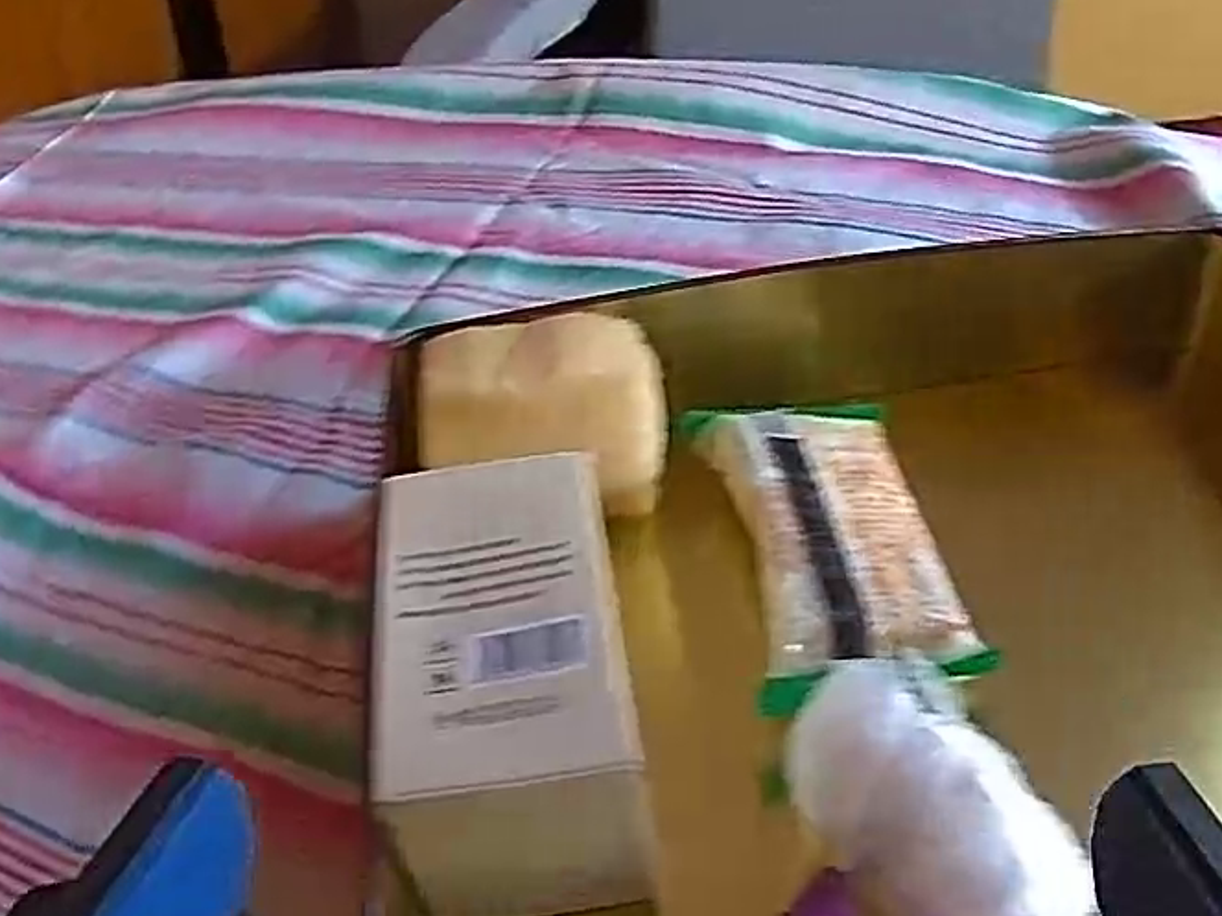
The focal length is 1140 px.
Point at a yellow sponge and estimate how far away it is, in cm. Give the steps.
Position in the image: (540, 395)
Edges: (411, 414), (668, 414)
Size in pixels = 668 - 411 = 257 px
Actual size: about 6.9 cm
Depth = focal length * actual size / size in pixels = 1140 * 6.9 / 257 = 30.6 cm
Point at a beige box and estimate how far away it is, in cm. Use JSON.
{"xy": [504, 690], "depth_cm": 22.0}
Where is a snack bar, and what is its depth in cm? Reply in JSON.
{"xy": [845, 542], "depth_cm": 28.6}
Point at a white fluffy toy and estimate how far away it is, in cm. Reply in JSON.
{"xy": [937, 819], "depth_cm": 20.4}
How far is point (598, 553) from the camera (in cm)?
24.8
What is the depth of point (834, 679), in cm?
23.2
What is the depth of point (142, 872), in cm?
8.6
